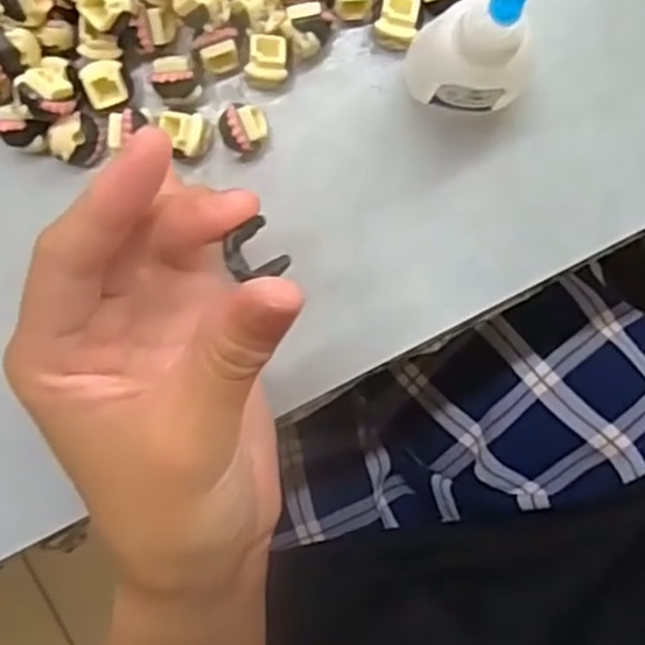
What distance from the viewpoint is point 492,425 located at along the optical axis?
382 mm

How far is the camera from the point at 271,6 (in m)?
0.238

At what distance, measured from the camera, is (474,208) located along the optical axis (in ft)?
0.836

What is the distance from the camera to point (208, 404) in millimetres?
191

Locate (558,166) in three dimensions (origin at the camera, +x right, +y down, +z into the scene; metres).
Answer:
(0.077, -0.052, 0.254)

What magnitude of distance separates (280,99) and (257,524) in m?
0.132

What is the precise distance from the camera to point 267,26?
24.0 centimetres

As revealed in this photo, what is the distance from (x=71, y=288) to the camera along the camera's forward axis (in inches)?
7.51

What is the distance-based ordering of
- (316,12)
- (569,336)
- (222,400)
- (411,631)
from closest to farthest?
(222,400) < (316,12) < (411,631) < (569,336)

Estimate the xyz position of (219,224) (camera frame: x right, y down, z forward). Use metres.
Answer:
(-0.023, -0.022, 0.174)

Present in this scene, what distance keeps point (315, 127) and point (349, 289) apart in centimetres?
5.4

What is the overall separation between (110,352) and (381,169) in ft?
0.341

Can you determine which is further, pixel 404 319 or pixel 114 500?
pixel 404 319

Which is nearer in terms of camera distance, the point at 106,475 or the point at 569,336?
the point at 106,475

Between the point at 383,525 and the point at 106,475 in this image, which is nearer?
the point at 106,475

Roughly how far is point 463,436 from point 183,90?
0.224 meters

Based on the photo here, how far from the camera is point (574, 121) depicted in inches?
9.94

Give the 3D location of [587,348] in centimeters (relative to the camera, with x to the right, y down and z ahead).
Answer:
(12.7, 1.1, 38.2)

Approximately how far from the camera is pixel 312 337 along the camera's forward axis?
260mm

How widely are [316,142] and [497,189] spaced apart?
61 millimetres

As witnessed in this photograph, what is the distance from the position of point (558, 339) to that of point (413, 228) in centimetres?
15.3

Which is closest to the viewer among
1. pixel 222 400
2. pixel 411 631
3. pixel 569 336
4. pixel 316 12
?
pixel 222 400

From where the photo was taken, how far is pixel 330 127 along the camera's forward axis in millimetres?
255
